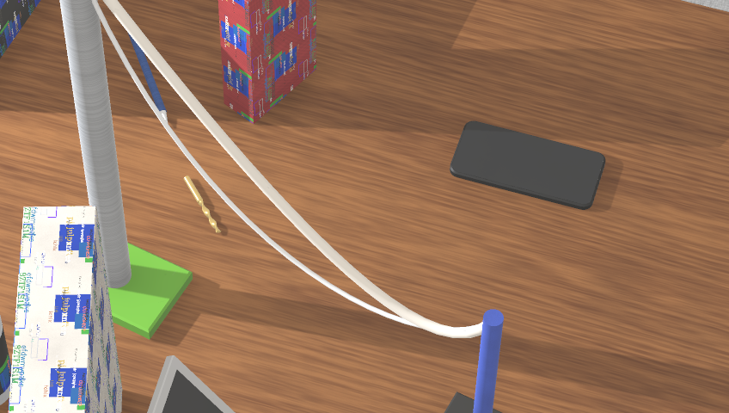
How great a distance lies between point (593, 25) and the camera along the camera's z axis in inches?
87.60

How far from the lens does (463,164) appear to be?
2.107m

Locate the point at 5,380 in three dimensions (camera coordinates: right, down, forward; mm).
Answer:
(-316, 153, 1934)

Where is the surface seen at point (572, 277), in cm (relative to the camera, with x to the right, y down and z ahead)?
(19.3, 6.6, 204.2)

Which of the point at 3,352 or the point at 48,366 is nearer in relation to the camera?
the point at 48,366

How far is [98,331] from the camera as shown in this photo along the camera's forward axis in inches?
68.44

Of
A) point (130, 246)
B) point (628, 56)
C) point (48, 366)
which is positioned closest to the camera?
point (48, 366)

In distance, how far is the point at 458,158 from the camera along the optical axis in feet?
6.928

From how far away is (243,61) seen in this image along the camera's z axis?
2075mm

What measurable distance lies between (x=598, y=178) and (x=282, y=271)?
318 millimetres

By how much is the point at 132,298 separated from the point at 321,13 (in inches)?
15.63

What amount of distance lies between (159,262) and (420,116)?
0.308 meters

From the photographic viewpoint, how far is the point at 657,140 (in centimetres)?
213.9

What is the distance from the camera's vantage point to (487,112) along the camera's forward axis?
7.075 feet

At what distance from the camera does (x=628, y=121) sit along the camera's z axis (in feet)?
7.061

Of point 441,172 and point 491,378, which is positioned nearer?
point 491,378

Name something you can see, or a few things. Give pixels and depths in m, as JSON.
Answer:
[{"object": "pen", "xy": [150, 78], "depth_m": 2.165}]

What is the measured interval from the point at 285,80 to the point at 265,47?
0.079 m
